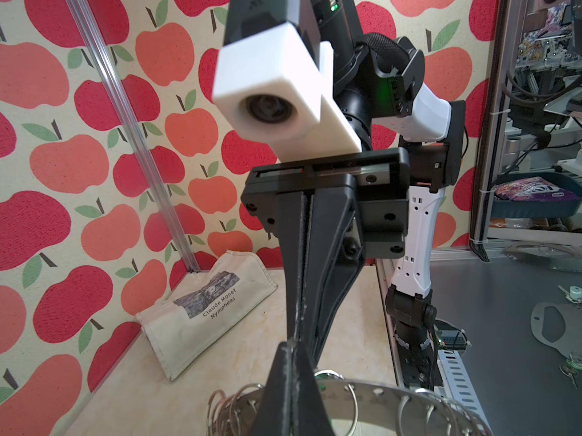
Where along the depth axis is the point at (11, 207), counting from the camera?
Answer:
~53 centimeters.
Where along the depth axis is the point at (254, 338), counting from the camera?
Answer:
~65 centimeters.
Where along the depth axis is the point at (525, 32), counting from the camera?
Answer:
~52 centimeters.
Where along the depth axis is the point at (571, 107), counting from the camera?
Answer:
~47 centimeters.
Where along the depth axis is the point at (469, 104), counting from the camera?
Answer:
~61 centimeters.
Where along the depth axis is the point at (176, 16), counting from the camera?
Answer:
~64 centimeters.
